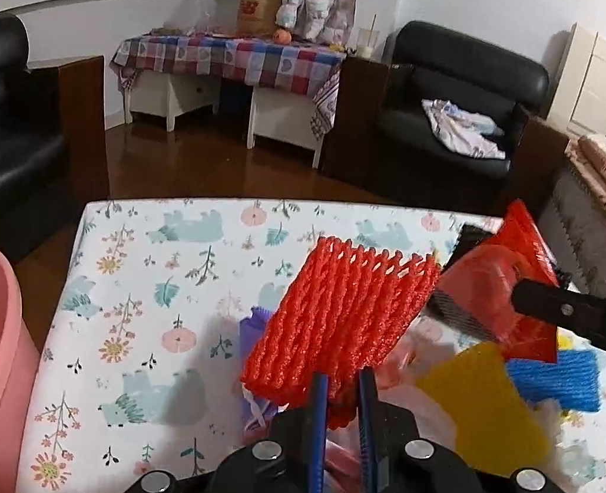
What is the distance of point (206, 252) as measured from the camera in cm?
29.7

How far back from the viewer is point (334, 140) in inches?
58.16

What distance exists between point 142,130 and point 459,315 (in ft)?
6.752

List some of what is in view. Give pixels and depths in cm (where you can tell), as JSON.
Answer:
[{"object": "red foam net sleeve", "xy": [341, 320]}, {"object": "blue net", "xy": [556, 379]}, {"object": "yellow net", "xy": [488, 411]}, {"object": "table", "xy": [152, 311], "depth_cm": 23.9}]

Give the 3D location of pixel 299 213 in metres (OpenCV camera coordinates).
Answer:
(-0.004, -0.032, 0.350)

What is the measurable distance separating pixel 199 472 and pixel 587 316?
20.4 centimetres

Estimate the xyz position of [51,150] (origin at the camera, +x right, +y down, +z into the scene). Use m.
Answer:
(-0.761, -0.309, 0.873)

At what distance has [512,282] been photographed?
7.34 inches

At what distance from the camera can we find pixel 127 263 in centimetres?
27.0

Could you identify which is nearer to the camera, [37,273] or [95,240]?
[95,240]

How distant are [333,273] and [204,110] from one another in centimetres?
230.4

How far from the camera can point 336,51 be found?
1487 mm

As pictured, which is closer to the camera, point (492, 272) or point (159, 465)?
point (159, 465)

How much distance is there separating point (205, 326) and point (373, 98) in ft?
4.201

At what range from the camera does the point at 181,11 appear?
5.219ft

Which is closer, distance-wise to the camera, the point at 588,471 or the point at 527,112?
the point at 588,471

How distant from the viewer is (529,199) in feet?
3.943

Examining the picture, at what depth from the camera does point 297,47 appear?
1.426 m
